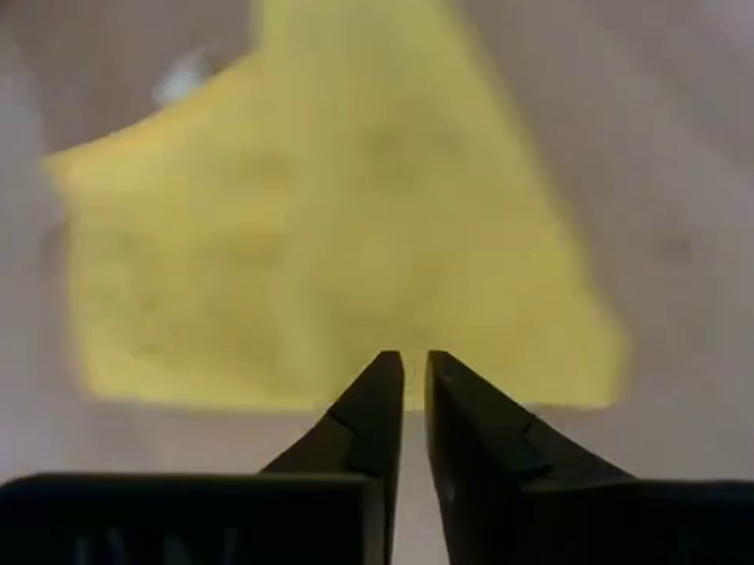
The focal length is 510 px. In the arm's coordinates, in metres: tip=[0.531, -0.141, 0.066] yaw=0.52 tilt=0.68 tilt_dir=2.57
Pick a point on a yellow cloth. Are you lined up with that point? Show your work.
Yellow cloth: pixel (318, 218)
Spot straight below the gripper: (468, 389)
Error right in the picture ≈ -0.047 m
Error up in the picture ≈ 0.060 m
Picture right, in the arm's axes = (cos(yaw), sin(yaw)) = (cos(0.52), sin(0.52)) = (0.868, 0.497)
Picture up, in the arm's axes = (-sin(yaw), cos(yaw)) = (-0.497, 0.868)
Move = error right · picture right + error up · picture up = -0.047 · (0.868, 0.497) + 0.060 · (-0.497, 0.868) = (-0.071, 0.029) m
New position = tip + move = (0.531, -0.141) + (-0.071, 0.029) = (0.460, -0.112) m
Length of the move = √((-0.071)² + 0.029²) = 0.077 m
Lined up (within 0.02 m)? 0.077 ≥ 0.02, so no
